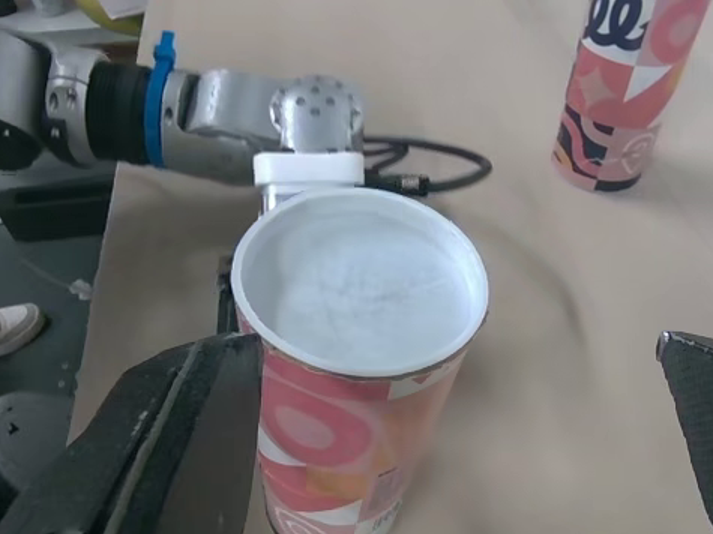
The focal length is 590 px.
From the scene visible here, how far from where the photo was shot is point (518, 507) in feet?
0.821

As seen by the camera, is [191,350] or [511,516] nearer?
[191,350]

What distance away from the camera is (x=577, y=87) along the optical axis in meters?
0.372

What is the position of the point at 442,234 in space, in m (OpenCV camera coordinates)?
(0.025, -0.009, 0.170)

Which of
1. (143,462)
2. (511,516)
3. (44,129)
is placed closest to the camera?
(143,462)

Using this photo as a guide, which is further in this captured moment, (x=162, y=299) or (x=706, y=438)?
(x=162, y=299)

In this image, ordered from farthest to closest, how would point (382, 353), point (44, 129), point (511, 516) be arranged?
point (44, 129) > point (511, 516) > point (382, 353)

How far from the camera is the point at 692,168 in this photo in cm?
41.2

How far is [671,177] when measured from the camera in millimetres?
407

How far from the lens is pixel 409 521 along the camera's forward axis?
24.9 centimetres

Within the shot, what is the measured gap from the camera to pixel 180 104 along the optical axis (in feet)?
1.003

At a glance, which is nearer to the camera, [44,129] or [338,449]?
[338,449]

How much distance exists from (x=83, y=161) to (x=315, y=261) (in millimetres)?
213

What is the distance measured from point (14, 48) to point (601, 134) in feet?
1.097

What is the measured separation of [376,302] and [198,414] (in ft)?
0.305

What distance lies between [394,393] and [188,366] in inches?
3.02

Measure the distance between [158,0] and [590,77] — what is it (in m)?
0.439

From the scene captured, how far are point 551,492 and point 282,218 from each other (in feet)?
0.591

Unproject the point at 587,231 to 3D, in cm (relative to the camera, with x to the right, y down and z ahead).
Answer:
(15.0, -2.3, 37.2)

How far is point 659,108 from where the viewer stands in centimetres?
35.9

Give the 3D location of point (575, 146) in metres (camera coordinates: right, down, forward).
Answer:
(0.149, -0.082, 0.391)

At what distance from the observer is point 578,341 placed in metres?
0.312

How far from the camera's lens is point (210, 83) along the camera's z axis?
30.5cm
